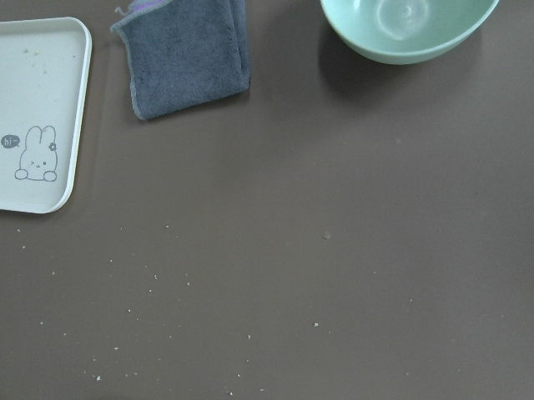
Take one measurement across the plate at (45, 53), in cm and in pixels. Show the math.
Actual size ~ 22.8 cm
Opposite edges: (45, 19), (45, 212)
Size in the image = 212 - 19 = 193 px
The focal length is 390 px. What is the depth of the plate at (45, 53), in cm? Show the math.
Depth = focal length * actual size / size in the image = 390 * 22.8 / 193 = 46.1 cm
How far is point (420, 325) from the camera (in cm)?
31.1
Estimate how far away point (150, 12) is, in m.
0.40
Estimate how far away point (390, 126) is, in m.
0.33
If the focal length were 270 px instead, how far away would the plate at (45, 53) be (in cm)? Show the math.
Depth = focal length * actual size / size in the image = 270 * 22.8 / 193 = 31.9 cm
